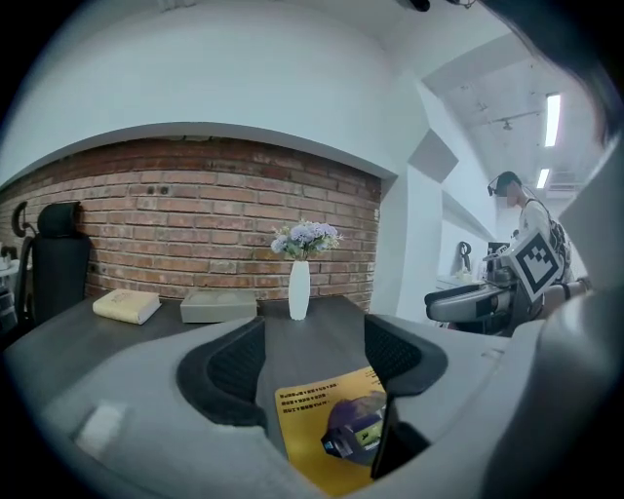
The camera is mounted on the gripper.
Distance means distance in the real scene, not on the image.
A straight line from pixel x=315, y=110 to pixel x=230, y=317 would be 841 mm long.
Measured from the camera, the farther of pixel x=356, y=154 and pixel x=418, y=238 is pixel x=418, y=238.
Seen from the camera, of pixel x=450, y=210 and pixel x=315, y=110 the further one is pixel x=450, y=210.
